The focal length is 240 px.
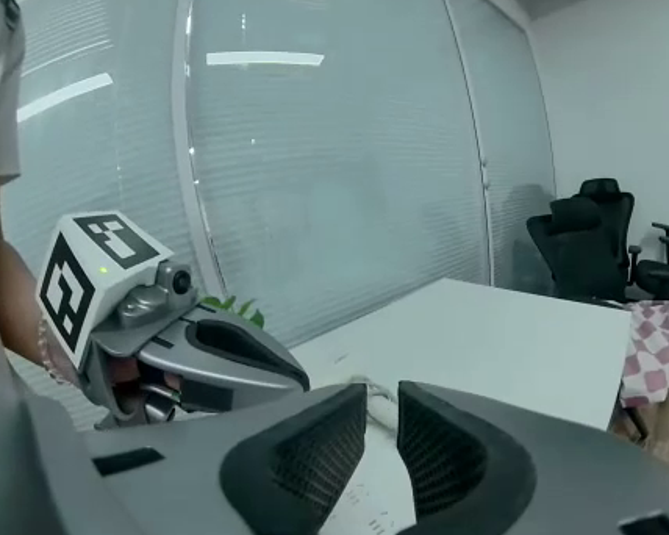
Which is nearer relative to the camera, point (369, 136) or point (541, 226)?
point (369, 136)

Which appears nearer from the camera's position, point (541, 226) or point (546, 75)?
point (541, 226)

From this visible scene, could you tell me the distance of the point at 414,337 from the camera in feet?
1.693

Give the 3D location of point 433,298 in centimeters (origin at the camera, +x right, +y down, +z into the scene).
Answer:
(30.9, 9.8, 69.1)

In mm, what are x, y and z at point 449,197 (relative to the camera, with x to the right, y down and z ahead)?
(453, -285, 846)

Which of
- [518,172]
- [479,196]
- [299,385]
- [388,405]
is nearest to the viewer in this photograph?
[299,385]

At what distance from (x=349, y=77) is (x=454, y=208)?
629mm

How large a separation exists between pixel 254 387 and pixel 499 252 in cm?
127.5

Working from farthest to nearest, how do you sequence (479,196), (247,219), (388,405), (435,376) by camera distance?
(479,196) > (247,219) > (435,376) > (388,405)

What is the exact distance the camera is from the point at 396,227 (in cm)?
77.1

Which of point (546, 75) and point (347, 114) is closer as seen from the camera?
point (347, 114)

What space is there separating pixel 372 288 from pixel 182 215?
0.580m

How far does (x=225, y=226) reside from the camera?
585 millimetres

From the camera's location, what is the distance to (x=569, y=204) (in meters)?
0.831

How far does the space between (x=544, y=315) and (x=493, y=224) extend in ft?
2.334

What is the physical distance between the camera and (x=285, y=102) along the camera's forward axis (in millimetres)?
583

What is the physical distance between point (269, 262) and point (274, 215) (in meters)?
0.124

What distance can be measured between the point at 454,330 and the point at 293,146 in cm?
63.4

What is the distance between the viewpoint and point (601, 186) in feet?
3.413

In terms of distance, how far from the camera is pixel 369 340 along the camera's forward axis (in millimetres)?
561

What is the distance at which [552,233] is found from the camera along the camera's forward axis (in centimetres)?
89.7

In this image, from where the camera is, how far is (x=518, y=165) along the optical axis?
3.392 ft

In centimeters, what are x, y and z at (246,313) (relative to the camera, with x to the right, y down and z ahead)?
(-23.4, 12.0, 62.0)
